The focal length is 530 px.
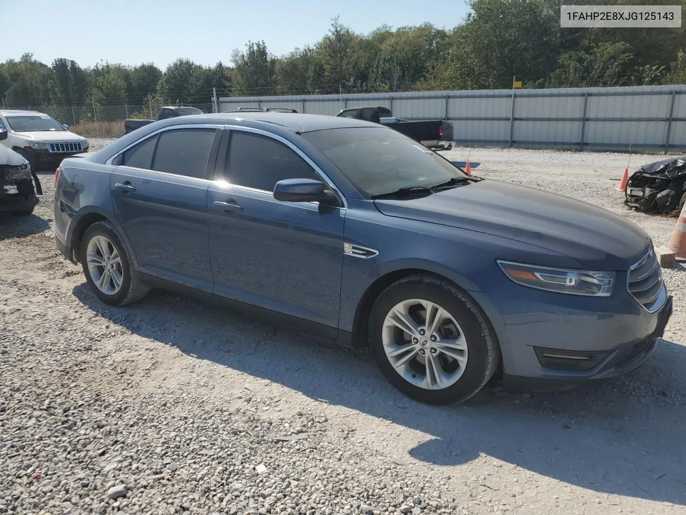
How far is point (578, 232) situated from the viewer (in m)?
3.13

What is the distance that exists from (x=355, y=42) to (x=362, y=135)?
55.4 metres

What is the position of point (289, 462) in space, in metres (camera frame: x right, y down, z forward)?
(-0.28, 1.07, 2.76)

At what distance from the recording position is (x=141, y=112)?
3209 centimetres

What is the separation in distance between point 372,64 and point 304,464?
165 feet

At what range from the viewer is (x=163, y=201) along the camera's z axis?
4.31 metres

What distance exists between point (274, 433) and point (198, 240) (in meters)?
1.75

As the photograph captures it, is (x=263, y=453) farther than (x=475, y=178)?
No

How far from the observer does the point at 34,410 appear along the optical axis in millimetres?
3244

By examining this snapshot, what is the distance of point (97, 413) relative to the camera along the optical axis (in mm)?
3207

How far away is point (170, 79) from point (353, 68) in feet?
80.1

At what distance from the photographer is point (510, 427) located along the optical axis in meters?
3.08

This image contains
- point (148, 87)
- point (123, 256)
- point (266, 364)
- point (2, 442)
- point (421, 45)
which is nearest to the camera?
point (2, 442)

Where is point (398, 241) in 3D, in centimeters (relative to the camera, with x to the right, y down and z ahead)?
(34, -10, 321)

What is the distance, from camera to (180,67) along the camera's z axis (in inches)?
2430

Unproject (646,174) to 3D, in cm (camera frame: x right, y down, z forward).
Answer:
(510, -139, 892)

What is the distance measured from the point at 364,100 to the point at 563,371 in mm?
25392

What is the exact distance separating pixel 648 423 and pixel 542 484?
952 mm

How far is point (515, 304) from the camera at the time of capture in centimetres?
288

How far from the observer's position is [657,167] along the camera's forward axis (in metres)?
8.88

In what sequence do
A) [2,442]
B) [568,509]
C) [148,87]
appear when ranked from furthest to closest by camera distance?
[148,87] → [2,442] → [568,509]

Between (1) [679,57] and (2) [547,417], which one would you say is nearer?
(2) [547,417]

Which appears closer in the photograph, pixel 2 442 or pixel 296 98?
pixel 2 442
